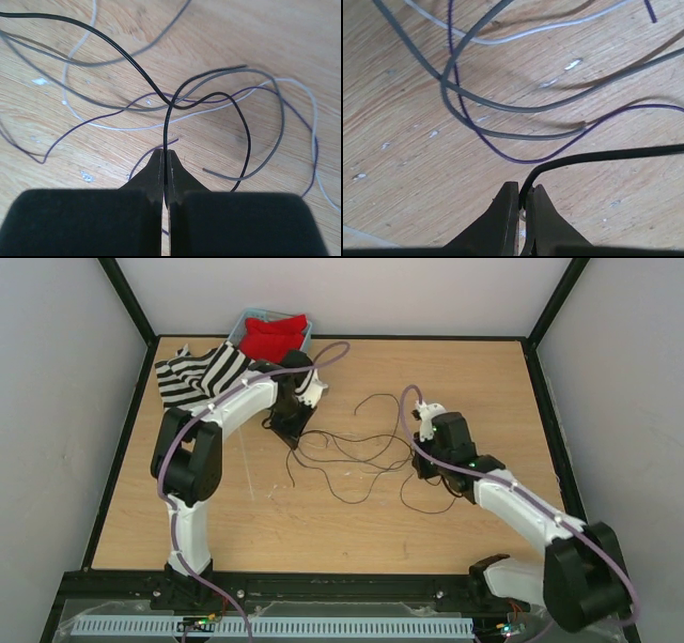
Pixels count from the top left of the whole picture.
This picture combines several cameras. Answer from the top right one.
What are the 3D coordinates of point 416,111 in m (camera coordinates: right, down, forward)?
(-0.048, -0.008, 0.183)

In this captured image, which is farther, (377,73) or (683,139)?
(683,139)

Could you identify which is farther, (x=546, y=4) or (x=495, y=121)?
(x=495, y=121)

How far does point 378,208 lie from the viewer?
0.220 m

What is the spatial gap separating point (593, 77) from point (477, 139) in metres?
0.069

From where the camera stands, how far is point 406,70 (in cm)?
17.0

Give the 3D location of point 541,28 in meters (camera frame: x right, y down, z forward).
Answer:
(0.013, -0.043, 0.163)

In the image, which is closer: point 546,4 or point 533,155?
point 546,4

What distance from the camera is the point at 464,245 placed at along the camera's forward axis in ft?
0.265

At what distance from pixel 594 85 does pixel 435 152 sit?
0.092m

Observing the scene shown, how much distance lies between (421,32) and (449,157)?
0.231ft

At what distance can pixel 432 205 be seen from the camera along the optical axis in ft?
0.730

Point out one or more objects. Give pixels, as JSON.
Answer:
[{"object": "wires", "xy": [642, 151]}]

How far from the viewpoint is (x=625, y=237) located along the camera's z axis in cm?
25.8

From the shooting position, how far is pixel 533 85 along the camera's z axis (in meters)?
0.181

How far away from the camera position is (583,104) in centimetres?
18.9

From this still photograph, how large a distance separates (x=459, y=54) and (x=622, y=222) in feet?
0.531

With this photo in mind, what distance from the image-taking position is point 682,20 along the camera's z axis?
0.167 meters
